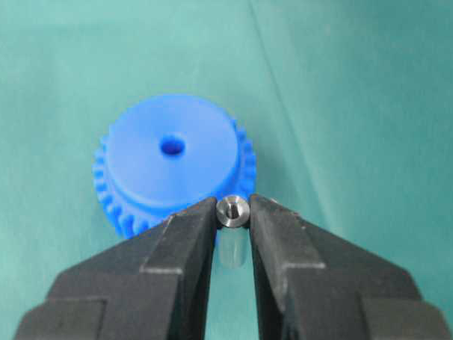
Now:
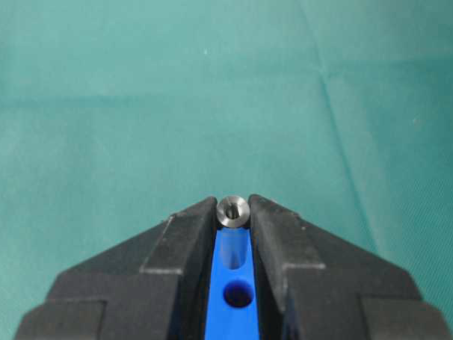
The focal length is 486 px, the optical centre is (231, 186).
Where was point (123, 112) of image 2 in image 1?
[76, 23]
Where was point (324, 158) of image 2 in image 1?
[247, 48]
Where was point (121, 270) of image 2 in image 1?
on the gripper
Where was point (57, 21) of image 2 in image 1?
out of view
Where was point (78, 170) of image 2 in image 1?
[38, 67]
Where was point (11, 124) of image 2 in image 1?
out of view
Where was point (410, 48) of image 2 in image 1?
out of view
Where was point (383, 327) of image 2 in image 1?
on the gripper
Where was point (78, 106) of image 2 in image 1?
[37, 20]
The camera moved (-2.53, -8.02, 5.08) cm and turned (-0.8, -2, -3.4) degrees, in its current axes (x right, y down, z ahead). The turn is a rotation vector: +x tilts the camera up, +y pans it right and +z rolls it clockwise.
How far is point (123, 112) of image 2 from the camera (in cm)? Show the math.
Match in image 1: (76, 23)
Lens distortion: small
Without the rotation = (76, 23) rotated by (0.8, 2, 3.4) degrees = (104, 9)
Parallax in y = 9 - 112 = -103 px
Pixels from centre = 9 - 186 = -177 px
Depth = (focal length * move down - pixels from centre * move ahead) / parallax = (486 * (-8.02) - (-177) * 5.08) / (-103) = (-3897.72 - (-899.16)) / (-103) = -2998.56 / (-103) = 29.1 cm
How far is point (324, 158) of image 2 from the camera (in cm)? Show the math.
Match in image 1: (247, 48)
Lens distortion: small
Without the rotation = (247, 48) rotated by (0.8, 2, 3.4) degrees = (273, 42)
Parallax in y = 42 - 158 = -116 px
Pixels from centre = 42 - 186 = -144 px
Depth = (focal length * move down - pixels from centre * move ahead) / parallax = (486 * (-8.02) - (-144) * 5.08) / (-116) = (-3897.72 - (-731.52)) / (-116) = -3166.2 / (-116) = 27.3 cm
